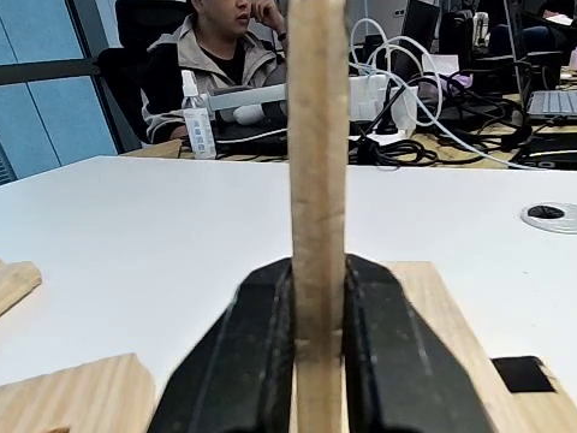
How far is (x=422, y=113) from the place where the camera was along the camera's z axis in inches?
25.56

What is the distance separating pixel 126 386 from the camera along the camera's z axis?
13.3 cm

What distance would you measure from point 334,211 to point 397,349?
3.1 cm

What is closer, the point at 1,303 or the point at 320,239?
the point at 320,239

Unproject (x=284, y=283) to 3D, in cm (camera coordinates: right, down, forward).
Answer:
(-0.1, 1.5, 8.2)

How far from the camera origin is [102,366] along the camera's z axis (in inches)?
5.70

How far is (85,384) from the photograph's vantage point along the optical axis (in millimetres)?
136

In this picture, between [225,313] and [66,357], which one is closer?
[225,313]

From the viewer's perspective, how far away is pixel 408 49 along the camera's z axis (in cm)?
64.9

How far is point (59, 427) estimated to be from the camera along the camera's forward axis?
121 mm

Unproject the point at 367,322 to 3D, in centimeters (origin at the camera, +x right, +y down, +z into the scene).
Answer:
(1.5, 2.0, 6.7)

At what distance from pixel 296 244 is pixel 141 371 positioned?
0.326 feet

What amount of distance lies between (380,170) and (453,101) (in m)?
0.37

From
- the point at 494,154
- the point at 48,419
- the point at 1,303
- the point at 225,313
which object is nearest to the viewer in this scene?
the point at 225,313

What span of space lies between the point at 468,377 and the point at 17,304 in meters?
0.28

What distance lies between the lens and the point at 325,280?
80 millimetres

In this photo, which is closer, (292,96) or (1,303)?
(292,96)

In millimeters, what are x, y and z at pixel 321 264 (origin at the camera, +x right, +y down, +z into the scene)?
(7, 11, 79)

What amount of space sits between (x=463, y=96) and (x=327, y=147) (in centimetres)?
69.7

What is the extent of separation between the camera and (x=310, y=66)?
0.07 meters

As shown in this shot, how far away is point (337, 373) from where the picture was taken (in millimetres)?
86

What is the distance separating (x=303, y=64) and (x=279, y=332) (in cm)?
5.3

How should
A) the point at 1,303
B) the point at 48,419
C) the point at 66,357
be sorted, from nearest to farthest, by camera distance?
the point at 48,419, the point at 66,357, the point at 1,303
